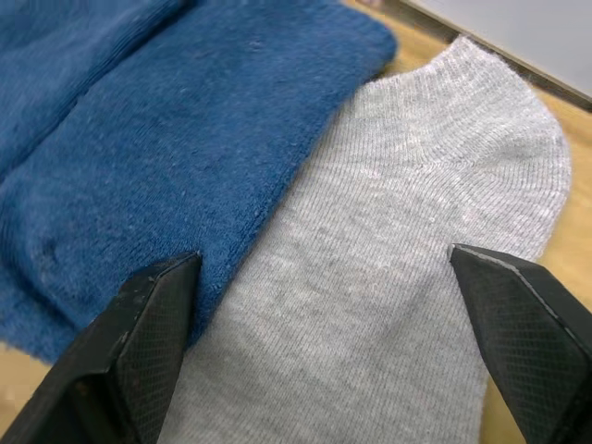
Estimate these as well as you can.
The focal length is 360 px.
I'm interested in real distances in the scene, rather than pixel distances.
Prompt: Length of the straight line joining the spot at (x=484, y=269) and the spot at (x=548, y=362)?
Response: 24 millimetres

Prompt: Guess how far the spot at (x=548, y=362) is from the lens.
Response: 65 millimetres

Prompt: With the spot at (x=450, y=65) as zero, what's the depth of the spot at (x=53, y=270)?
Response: -30 millimetres

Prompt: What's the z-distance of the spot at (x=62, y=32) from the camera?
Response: 138 millimetres

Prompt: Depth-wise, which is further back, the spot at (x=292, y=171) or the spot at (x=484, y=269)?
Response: the spot at (x=292, y=171)

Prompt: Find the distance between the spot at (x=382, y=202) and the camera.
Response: 108 millimetres

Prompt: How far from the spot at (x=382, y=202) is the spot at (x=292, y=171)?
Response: 28 millimetres

